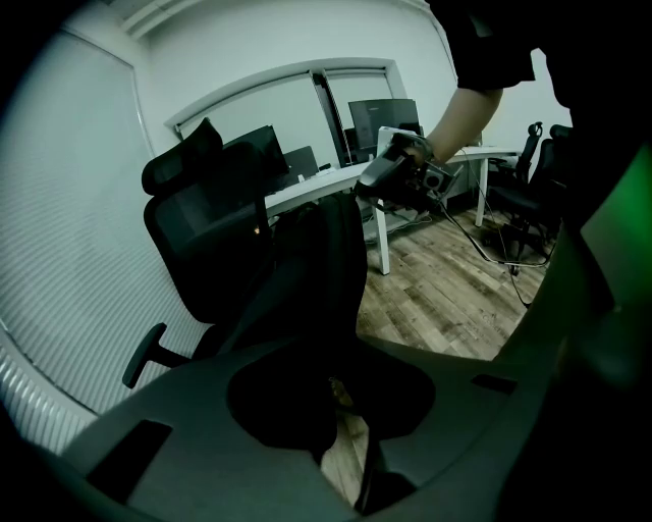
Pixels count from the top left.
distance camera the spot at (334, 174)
99.0 centimetres.
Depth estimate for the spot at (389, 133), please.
19.9 centimetres.
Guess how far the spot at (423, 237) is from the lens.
142.7 centimetres.
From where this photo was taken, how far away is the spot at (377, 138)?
103.8 centimetres.
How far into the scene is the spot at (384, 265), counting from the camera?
115.9 centimetres.
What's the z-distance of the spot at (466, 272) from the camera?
90.9 centimetres.
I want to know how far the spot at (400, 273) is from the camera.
115.4 centimetres.
